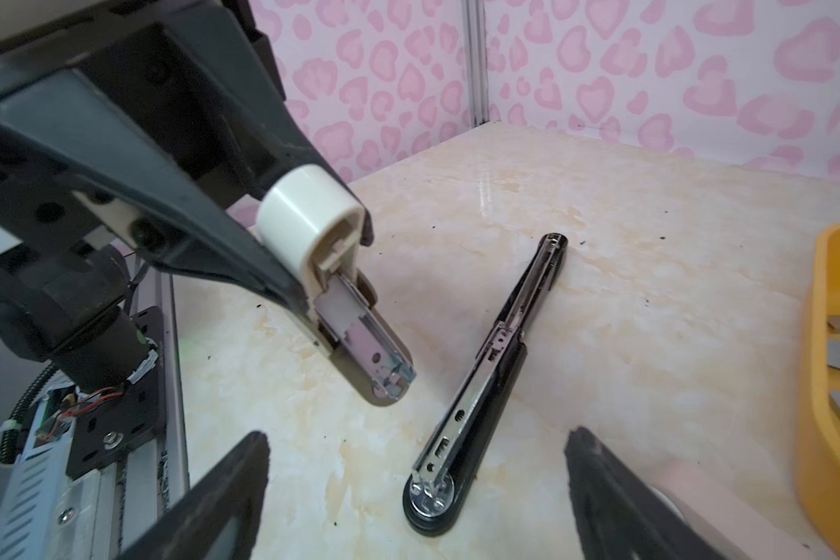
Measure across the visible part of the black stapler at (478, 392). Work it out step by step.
Actual size ≈ 27.8 cm
Opposite edges: (417, 531), (550, 233)
Size in the image = sqrt((550 - 417)^2 + (531 - 233)^2) = 326 px
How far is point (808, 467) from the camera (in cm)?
18.0
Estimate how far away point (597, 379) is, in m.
0.27
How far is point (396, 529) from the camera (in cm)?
21.7
